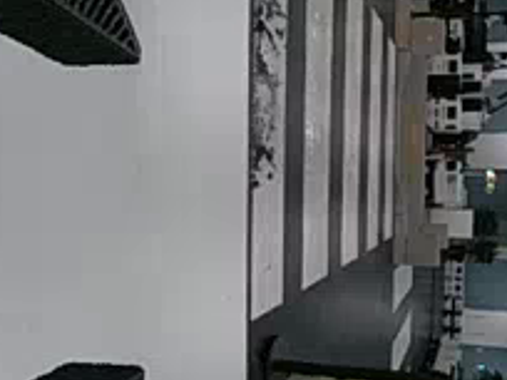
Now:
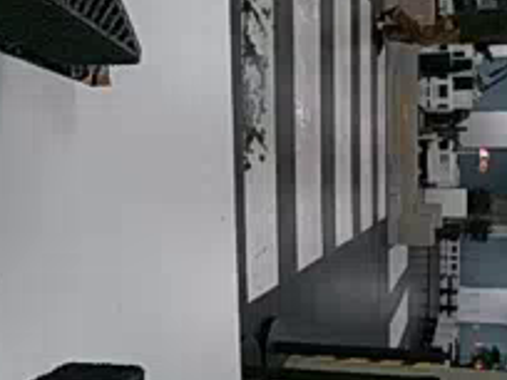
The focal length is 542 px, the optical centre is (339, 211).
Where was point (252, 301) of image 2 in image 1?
[255, 319]
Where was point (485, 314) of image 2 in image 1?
[489, 337]
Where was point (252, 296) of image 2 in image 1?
[256, 314]
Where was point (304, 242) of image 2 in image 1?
[309, 260]
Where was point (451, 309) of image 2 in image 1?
[454, 331]
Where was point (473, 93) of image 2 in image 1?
[481, 115]
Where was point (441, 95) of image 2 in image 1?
[449, 116]
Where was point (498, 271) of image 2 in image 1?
[502, 294]
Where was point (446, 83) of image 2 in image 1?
[454, 104]
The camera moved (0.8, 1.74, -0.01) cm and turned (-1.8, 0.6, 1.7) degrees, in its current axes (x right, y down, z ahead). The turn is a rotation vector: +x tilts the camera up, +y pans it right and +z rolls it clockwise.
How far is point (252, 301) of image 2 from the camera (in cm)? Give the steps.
Match in image 1: (255, 319)
Lens distortion: small
Without the rotation = (255, 319) rotated by (1.8, -0.6, -1.7) degrees = (253, 304)
Shift in y = 304 - 301 = 3 px, too small to triangulate
Estimated depth ≈ 255.8 cm
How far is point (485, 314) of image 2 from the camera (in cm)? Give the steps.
Match in image 1: (489, 337)
Lens distortion: small
Without the rotation = (489, 337) rotated by (1.8, -0.6, -1.7) degrees = (485, 314)
Shift in x = 485 - 485 = 0 px, too small to triangulate
Estimated depth ≈ 1195.5 cm
